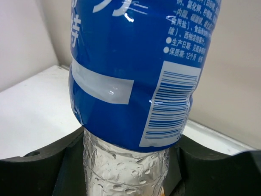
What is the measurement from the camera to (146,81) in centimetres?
6.2

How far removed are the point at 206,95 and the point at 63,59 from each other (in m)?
0.852

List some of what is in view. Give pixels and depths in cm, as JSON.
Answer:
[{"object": "bottle", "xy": [136, 68], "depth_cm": 6.1}]

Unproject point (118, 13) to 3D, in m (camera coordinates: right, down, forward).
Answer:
(-0.004, -0.029, 0.057)

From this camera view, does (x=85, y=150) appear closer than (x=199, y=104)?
Yes

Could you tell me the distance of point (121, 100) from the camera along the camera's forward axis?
0.213 feet

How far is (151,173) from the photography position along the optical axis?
0.086m

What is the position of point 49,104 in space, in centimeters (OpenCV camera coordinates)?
(-35.9, 2.7, 74.8)

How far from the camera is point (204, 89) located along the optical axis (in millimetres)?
601

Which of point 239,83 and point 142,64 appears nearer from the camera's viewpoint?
point 142,64

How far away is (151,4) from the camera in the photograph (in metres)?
0.055

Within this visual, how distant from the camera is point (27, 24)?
2.758ft

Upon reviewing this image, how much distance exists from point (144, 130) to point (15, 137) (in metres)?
0.707

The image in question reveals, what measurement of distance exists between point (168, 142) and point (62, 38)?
1013 millimetres

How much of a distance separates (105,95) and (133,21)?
2.9 centimetres

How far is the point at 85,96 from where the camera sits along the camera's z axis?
0.070m

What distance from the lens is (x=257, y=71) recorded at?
1.564 feet
